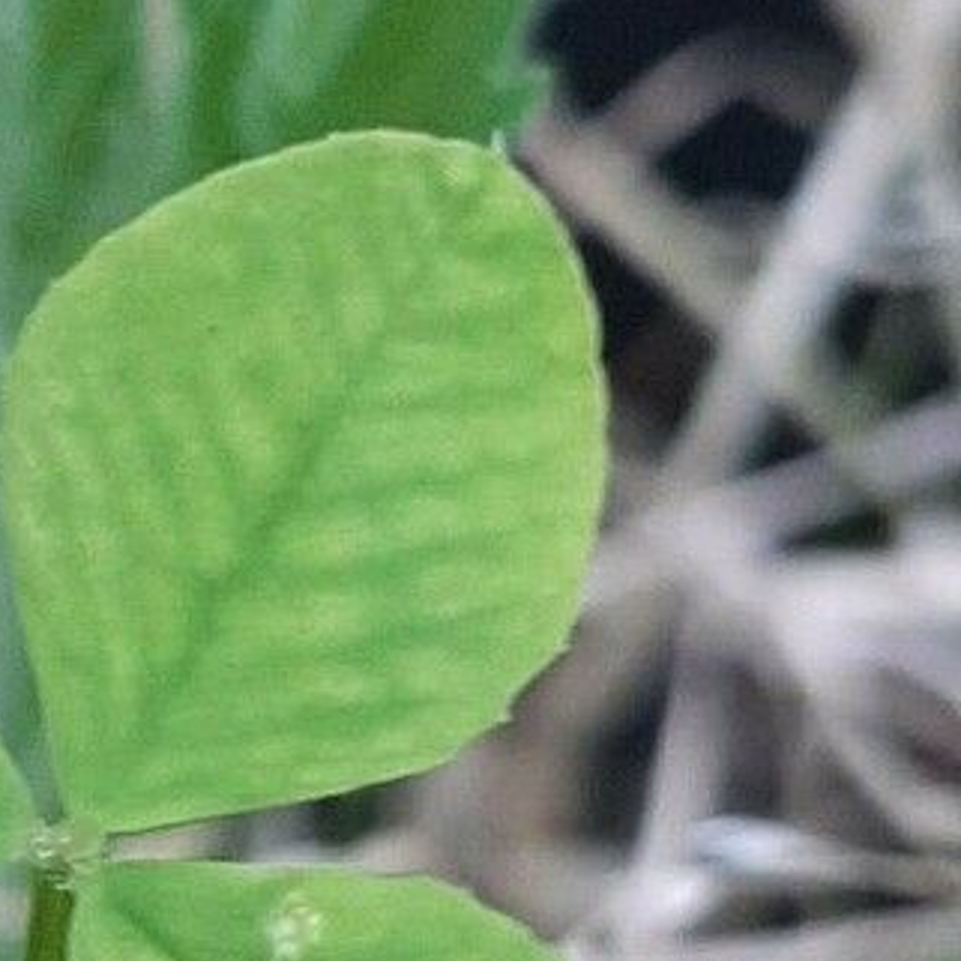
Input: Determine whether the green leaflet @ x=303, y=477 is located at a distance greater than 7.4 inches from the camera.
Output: nope
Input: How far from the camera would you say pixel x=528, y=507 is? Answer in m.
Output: Roughly 0.08 metres.
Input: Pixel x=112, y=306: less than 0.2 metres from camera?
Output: yep
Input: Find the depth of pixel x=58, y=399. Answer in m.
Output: 0.08 metres from the camera.
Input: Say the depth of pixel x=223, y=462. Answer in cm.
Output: Estimated at 8 centimetres.
